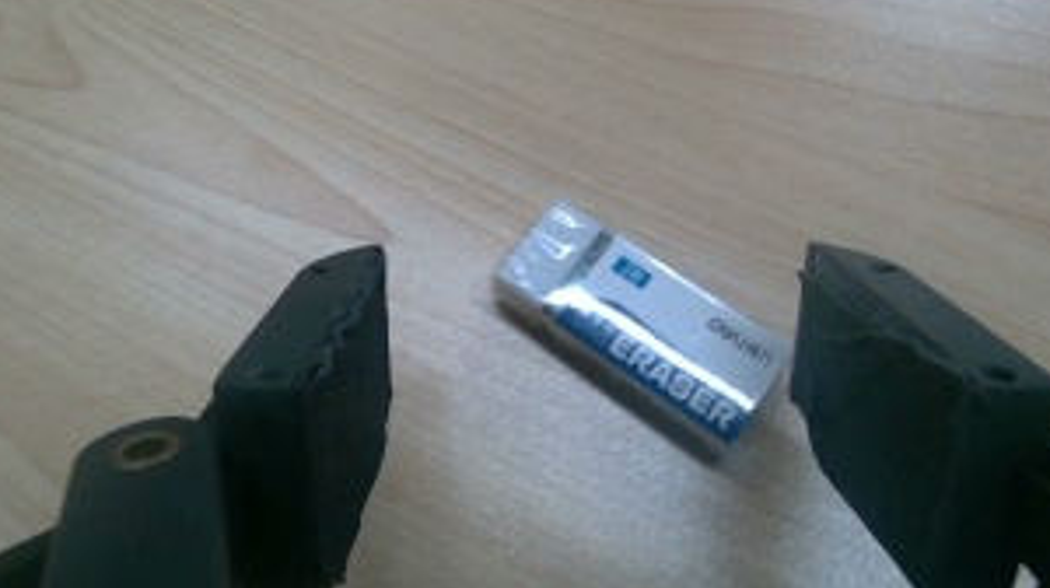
Would the eraser go between two walls 0.3 inches apart? No
Find the depth of the eraser. Answer in inches. No need to be exact. 4 inches
